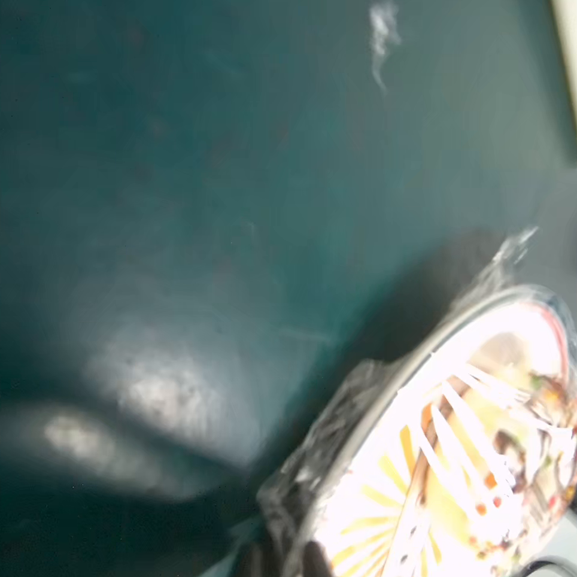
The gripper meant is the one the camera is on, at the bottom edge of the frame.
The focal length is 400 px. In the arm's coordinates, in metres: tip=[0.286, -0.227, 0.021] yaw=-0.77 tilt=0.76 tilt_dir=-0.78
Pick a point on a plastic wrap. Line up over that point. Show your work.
Plastic wrap: pixel (430, 476)
Going straight down, the gripper lands at: (284, 574)
Offset right in the picture: about 0.056 m
Offset up in the picture: about -0.003 m
Picture right, in the arm's axes = (cos(yaw), sin(yaw)) = (cos(-0.77), sin(-0.77)) = (0.718, -0.696)
Picture up, in the arm's axes = (-sin(yaw), cos(yaw)) = (0.696, 0.718)
Move = offset right * picture right + offset up * picture up = 0.056 * (0.718, -0.696) + (-0.003) * (0.696, 0.718) = (0.038, -0.041) m
Target = tip + move = (0.286, -0.227) + (0.038, -0.041) = (0.324, -0.268) m
Length of the move = sqrt(0.038^2 + (-0.041)^2) = 0.056 m
Lined up before the move (within 0.02 m)? 0.056 >= 0.02, so no
